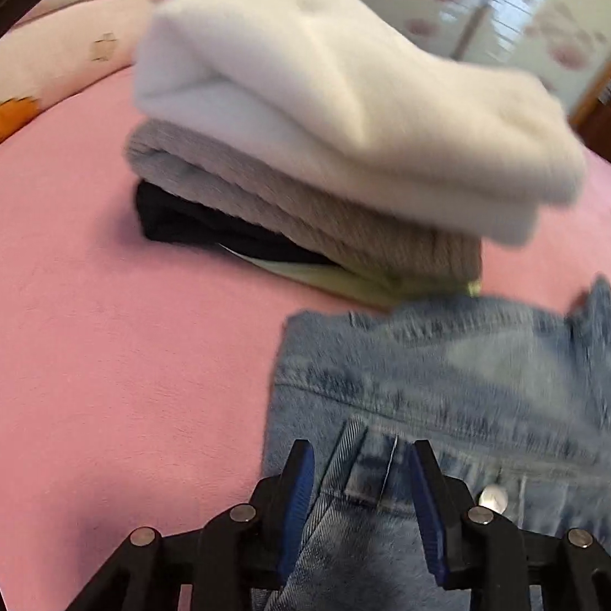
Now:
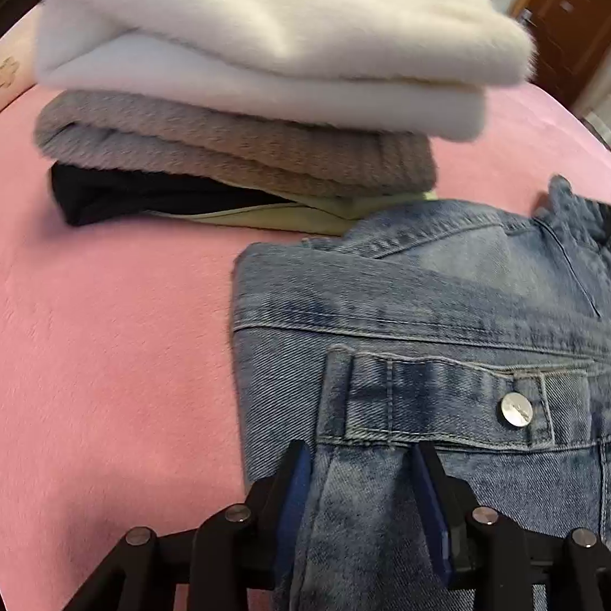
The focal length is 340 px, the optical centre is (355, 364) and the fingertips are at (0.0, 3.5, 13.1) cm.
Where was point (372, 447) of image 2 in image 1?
[363, 505]
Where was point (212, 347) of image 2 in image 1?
[253, 389]
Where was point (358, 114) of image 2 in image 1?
[419, 212]
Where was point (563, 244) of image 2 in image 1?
[589, 348]
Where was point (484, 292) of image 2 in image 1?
[494, 392]
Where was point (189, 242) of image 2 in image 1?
[251, 287]
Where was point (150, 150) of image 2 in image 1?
[231, 196]
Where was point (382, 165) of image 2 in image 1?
[432, 257]
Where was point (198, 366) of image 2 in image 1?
[238, 403]
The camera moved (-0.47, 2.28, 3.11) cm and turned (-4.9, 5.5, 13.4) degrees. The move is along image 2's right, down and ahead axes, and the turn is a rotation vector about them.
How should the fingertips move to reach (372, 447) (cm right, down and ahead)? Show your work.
In image 1: (363, 505)
Lens distortion: too large to triangulate
Depth by eye ≈ 12.6 cm
Right of the camera = (x - centre x) · depth / focal length = (372 - 355) · 12.6 / 340 = 0.6 cm
Down from the camera = (y - centre y) · depth / focal length = (447 - 364) · 12.6 / 340 = 3.1 cm
From the fingertips = (right, down, depth) - fingertips = (0.6, 3.1, 12.6) - (0.0, 3.5, 13.1) = (0.6, -0.4, -0.5) cm
Between the fingers? yes
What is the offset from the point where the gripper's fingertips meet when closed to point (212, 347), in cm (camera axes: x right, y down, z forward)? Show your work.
In image 1: (253, 389)
Lens distortion: too large to triangulate
Depth by eye ≈ 15.3 cm
Right of the camera ≈ -6.9 cm
Down from the camera ≈ -0.8 cm
From the fingertips = (right, down, depth) - fingertips = (-6.9, -0.8, 15.3) - (0.0, 3.5, 13.1) = (-6.9, -4.3, 2.2) cm
Between the fingers? no
